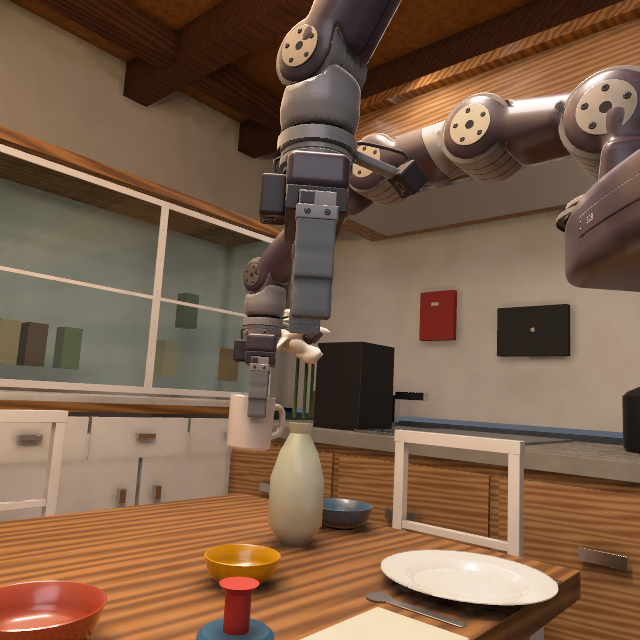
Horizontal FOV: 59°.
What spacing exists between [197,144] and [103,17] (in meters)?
1.110

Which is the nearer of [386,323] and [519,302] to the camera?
[519,302]

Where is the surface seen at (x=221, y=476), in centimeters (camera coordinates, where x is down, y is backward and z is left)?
(81.3, -291.3, 51.2)

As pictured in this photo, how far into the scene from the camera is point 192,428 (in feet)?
9.135

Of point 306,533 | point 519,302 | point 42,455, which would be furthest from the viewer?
point 519,302

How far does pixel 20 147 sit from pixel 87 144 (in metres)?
0.964

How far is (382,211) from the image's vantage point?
125.23 inches

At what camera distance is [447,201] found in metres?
2.968

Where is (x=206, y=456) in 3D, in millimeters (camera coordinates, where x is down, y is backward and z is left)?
(693, -2847, 576)

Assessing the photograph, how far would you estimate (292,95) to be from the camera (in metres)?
0.468

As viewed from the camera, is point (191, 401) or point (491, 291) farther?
point (491, 291)

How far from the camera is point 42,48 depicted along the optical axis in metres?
2.991

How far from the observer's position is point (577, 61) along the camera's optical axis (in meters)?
2.246

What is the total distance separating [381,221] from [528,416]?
138.2cm

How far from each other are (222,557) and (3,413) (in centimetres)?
124.4

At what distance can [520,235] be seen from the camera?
3.176 meters

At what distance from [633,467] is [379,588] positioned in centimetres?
121.8

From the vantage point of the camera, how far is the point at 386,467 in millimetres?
2333

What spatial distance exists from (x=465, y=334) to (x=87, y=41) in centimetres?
274.3

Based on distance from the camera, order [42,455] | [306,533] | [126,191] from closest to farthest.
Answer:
[306,533], [42,455], [126,191]

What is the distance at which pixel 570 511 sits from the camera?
72.84 inches

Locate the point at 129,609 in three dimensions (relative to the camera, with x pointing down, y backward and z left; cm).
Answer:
(38.8, -75.1, 25.5)
